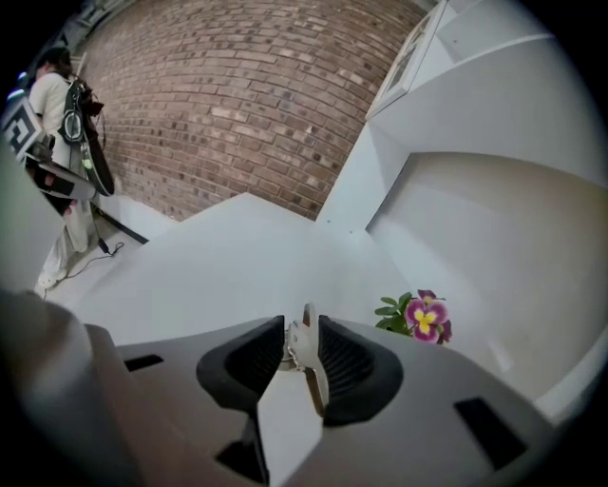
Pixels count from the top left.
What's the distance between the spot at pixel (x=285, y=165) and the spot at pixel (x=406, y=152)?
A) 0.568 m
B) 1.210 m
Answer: A
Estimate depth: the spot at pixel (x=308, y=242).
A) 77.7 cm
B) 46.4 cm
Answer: B
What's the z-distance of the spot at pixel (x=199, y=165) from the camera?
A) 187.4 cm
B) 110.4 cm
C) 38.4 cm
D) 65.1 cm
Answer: D
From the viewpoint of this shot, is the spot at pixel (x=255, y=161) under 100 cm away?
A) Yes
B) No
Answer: A
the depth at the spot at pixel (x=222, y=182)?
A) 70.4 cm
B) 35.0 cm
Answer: A
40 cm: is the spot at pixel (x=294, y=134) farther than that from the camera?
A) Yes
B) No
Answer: A
